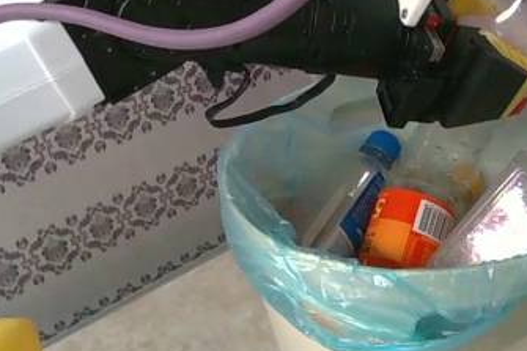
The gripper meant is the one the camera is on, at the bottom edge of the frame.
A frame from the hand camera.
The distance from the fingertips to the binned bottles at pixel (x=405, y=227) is 0.348 meters.
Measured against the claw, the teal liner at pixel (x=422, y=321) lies right.
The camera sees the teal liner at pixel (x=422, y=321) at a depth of 0.323 meters.
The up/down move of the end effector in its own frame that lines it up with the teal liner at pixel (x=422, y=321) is 0.166 meters down.
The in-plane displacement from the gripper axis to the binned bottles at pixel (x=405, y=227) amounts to 0.076 meters to the right and 0.185 meters down.
